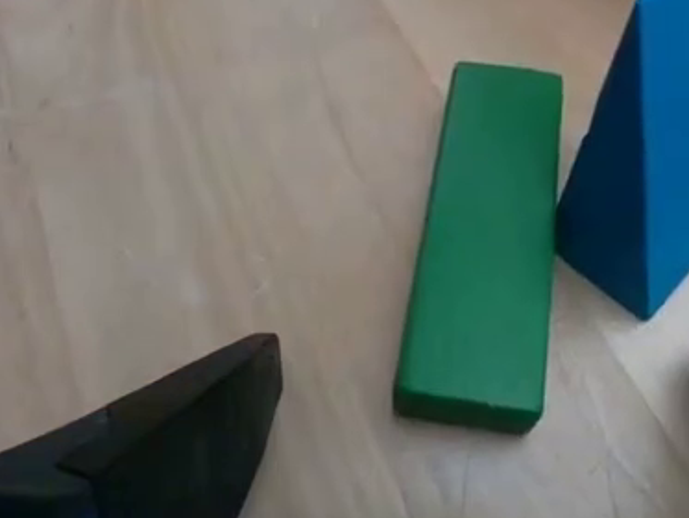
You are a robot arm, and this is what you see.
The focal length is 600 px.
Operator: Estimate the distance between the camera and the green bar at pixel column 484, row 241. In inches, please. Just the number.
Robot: 4.1
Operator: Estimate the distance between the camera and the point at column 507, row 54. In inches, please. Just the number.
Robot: 5.6
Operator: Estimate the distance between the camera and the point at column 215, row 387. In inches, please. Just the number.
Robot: 3.4
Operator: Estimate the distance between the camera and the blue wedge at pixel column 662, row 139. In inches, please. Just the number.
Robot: 3.4
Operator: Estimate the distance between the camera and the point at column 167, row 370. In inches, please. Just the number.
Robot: 4.5
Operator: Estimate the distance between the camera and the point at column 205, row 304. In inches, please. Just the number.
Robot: 4.7
